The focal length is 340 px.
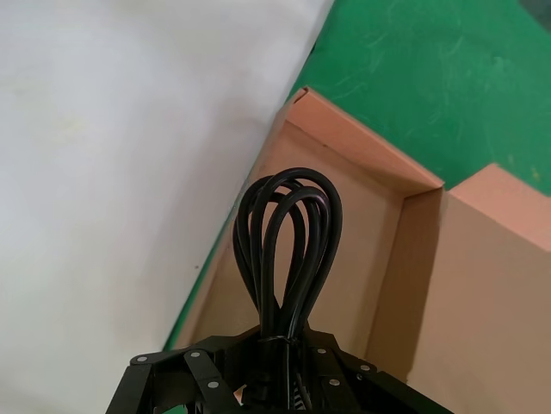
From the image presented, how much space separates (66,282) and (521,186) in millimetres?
420

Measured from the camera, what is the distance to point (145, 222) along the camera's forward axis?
27.4 centimetres

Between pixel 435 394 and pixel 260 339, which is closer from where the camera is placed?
pixel 260 339

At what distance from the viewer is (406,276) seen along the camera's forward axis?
12.86 inches

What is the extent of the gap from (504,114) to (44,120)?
1.864 ft

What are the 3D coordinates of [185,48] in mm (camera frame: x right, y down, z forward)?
(-86, -151, 315)

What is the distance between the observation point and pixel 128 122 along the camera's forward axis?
0.282 metres

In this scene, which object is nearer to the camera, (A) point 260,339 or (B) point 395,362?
(A) point 260,339

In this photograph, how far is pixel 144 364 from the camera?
10.9 cm

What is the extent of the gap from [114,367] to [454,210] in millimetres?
328

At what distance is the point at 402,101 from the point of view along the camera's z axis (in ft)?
1.335

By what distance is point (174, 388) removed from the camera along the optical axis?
0.370 feet

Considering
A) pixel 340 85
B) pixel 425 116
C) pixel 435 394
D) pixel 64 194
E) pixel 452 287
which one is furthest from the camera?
pixel 425 116

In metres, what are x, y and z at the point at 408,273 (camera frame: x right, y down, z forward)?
(0.127, 0.063, 0.326)

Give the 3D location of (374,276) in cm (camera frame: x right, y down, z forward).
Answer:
(10.0, 6.9, 34.4)

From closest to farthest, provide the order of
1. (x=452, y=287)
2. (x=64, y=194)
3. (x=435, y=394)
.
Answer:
1. (x=64, y=194)
2. (x=435, y=394)
3. (x=452, y=287)

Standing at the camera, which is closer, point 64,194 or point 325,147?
point 64,194

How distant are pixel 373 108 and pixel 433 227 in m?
0.152

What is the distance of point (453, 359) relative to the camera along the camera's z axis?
0.965 ft

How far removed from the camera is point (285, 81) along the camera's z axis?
1.179 feet

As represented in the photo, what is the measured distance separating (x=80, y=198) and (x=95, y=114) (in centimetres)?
7.1

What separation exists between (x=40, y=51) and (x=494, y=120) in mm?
542

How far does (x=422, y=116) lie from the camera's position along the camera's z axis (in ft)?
1.366
